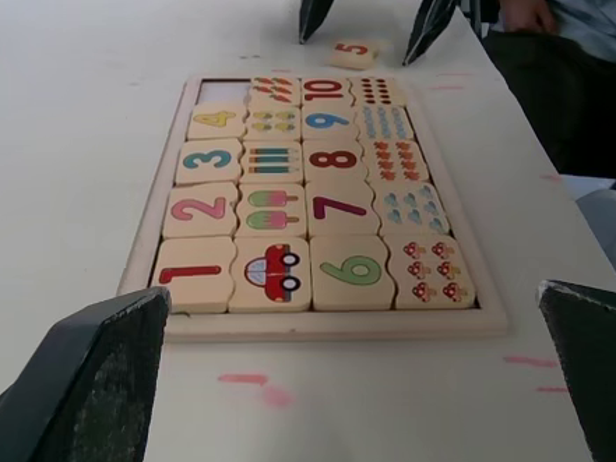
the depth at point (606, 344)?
8.1cm
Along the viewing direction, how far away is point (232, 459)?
14.3cm
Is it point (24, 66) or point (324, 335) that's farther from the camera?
Point (24, 66)
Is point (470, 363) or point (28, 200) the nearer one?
Point (470, 363)
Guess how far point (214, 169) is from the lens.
24.6cm
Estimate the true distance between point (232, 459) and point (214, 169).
13.7cm
